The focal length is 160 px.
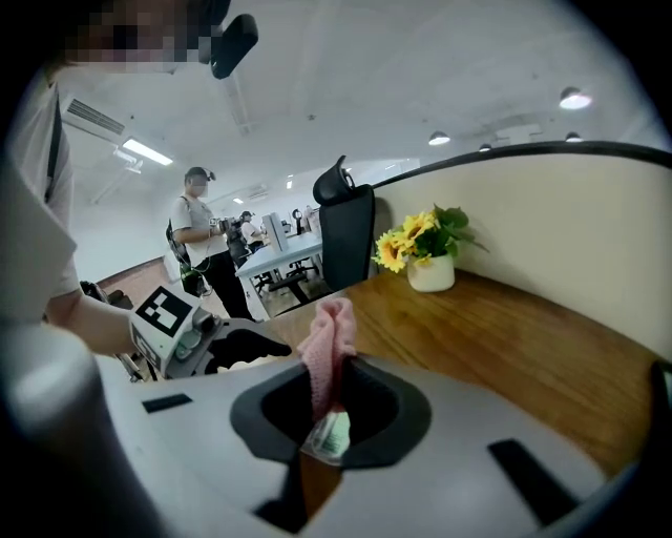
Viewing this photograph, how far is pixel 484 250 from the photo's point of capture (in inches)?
11.14

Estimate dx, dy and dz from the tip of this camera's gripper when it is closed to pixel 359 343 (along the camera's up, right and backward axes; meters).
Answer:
(-0.068, 0.043, -0.147)

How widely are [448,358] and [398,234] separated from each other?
0.239 metres

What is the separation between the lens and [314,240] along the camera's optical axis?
1390 millimetres

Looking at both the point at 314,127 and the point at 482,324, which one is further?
the point at 314,127

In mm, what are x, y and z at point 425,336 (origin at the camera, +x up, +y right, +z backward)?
(-104, 139, -223)

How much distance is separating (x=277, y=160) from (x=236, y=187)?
110.5 cm

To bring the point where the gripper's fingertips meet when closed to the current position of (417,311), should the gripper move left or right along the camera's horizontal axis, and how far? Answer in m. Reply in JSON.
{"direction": "right", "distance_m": 0.159}

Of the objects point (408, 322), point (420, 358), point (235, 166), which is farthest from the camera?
point (235, 166)

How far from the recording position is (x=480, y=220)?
271mm

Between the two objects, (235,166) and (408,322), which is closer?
(408,322)

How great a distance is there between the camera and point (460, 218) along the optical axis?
0.275 m

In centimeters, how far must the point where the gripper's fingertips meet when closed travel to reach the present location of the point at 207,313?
17.0

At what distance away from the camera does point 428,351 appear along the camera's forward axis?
0.198m

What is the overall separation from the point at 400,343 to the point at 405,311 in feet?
0.260

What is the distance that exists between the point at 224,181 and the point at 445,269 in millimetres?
4264

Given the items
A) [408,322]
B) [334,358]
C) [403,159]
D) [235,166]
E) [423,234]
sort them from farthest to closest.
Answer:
[403,159] > [235,166] > [423,234] > [408,322] > [334,358]

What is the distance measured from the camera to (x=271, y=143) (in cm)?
272.9

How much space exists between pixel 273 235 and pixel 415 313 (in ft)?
4.087

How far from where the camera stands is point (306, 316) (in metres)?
0.367

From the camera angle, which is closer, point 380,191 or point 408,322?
point 408,322

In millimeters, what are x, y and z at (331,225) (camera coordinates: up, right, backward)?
(245, -36, -822)

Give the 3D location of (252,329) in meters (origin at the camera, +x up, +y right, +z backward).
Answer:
(-0.087, -0.129, -0.215)

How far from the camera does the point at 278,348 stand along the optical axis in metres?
0.213

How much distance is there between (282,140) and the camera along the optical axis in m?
2.755

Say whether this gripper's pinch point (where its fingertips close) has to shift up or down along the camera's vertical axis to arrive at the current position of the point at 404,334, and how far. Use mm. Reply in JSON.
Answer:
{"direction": "down", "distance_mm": 52}

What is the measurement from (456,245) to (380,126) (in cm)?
452.0
